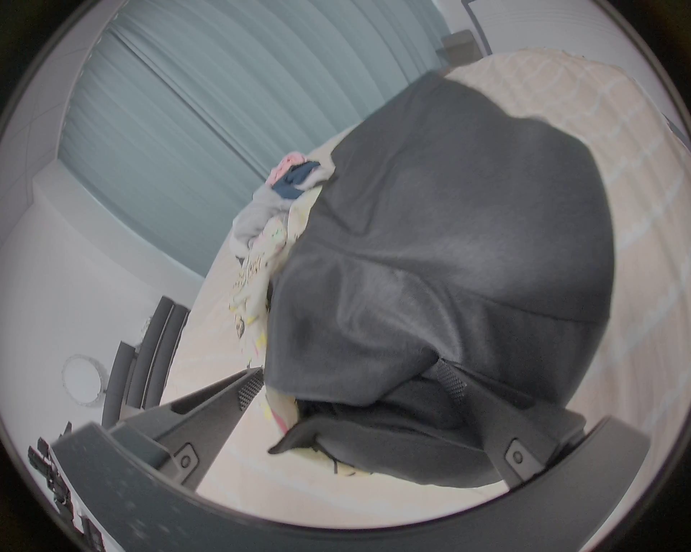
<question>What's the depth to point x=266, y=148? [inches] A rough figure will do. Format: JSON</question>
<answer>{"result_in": 44}</answer>
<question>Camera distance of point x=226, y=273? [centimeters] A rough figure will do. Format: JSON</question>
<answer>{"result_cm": 61}</answer>
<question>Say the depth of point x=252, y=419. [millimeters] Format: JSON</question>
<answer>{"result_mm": 196}</answer>
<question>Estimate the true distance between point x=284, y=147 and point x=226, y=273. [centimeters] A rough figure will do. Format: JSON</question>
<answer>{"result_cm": 107}</answer>
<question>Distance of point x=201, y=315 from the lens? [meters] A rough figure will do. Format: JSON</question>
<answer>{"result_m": 0.55}</answer>
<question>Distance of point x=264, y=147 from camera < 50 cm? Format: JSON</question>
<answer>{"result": false}</answer>
